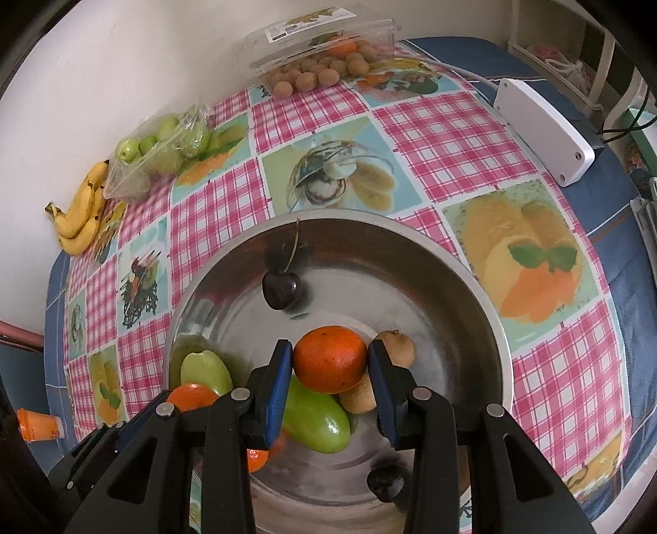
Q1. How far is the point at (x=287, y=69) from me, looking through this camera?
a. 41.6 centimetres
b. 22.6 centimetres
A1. b.

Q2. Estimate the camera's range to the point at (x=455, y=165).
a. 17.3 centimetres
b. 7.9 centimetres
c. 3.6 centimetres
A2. a.

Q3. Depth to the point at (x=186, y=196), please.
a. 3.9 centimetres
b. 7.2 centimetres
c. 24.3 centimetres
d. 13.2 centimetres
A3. c.

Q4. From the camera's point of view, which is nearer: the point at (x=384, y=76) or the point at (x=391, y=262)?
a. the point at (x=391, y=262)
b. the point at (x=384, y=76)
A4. a.

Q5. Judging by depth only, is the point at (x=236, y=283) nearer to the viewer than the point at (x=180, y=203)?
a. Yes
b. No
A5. a.

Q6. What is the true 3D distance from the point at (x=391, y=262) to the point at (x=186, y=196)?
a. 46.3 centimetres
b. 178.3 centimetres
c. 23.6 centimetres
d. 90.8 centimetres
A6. c.

